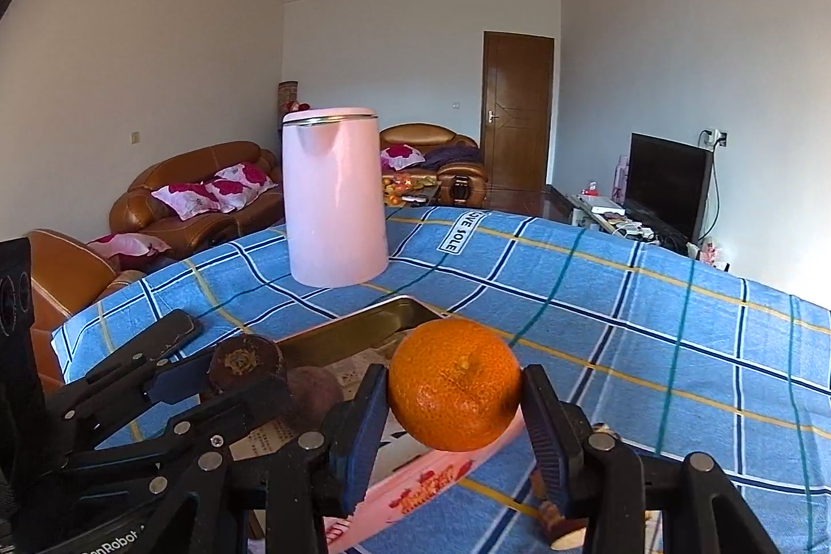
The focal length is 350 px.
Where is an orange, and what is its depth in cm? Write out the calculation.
Location: (453, 374)
Opposite edges: (388, 384), (519, 384)
Size in pixels = 519 − 388 = 131 px
True size ≈ 4.2 cm
Distance from the camera = focal length × true size / size in pixels = 350 × 4.2 / 131 = 11.2 cm
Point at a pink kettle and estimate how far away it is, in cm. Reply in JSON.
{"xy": [332, 173], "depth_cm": 36.8}
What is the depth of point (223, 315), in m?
0.346
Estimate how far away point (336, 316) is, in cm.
35.7
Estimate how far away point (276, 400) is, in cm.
12.3
